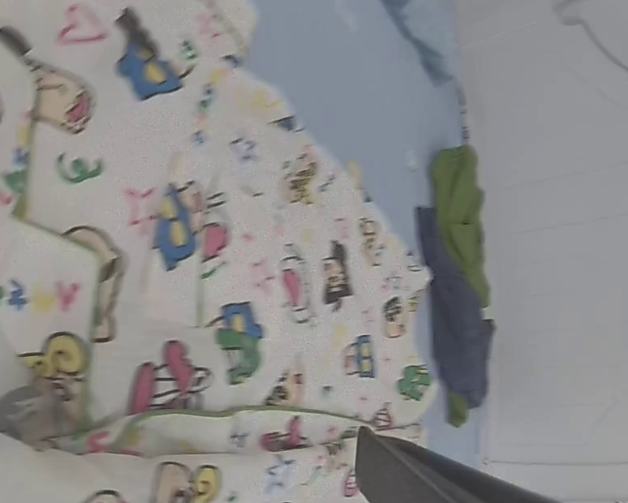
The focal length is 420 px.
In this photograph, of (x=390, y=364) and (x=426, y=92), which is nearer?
(x=390, y=364)

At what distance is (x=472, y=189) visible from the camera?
77.8 centimetres

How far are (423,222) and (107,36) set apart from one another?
1.741 feet

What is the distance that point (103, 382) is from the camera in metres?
0.157

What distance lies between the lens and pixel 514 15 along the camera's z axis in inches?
51.56

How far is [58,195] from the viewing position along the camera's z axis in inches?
5.90

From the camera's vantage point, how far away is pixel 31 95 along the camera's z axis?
0.130m

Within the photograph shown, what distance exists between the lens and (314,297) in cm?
32.9

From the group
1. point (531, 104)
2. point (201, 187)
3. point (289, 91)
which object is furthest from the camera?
point (531, 104)

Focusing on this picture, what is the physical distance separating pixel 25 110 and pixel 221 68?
5.32 inches

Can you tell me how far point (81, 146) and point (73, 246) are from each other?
48mm

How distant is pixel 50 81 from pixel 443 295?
1.910 ft

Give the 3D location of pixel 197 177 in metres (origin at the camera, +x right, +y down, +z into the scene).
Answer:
(-0.061, -0.040, 0.219)

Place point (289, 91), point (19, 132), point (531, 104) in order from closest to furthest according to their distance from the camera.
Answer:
point (19, 132) < point (289, 91) < point (531, 104)

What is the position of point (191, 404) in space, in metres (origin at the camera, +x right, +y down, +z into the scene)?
(-0.058, 0.077, 0.198)

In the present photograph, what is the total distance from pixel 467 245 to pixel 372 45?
0.364m

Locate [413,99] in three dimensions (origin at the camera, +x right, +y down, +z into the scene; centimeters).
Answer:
(18.5, -26.3, 74.6)

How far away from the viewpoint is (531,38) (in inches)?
48.93

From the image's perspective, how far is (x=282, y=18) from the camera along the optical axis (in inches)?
14.36

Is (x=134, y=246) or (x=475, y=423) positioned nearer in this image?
(x=134, y=246)

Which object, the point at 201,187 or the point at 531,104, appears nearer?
the point at 201,187

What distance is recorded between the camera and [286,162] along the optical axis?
306 mm

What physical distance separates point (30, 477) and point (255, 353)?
0.520 feet
